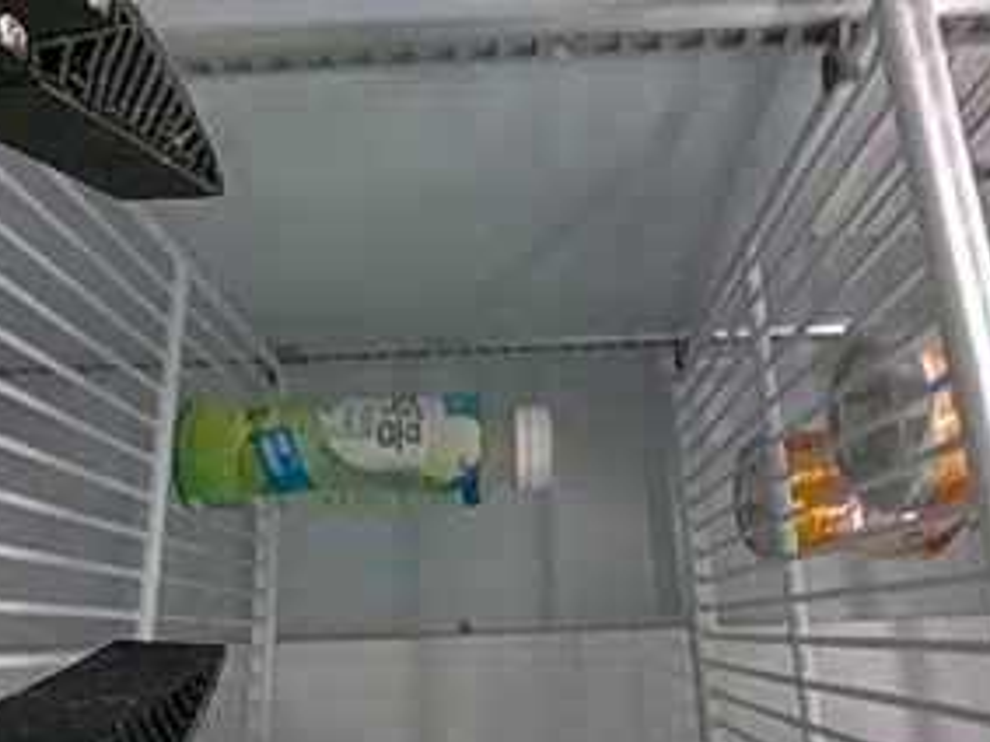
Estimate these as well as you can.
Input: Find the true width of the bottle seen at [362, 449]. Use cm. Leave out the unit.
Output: 4.9
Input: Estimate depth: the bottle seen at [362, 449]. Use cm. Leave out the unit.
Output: 34.6
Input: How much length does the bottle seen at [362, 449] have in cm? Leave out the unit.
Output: 17.3
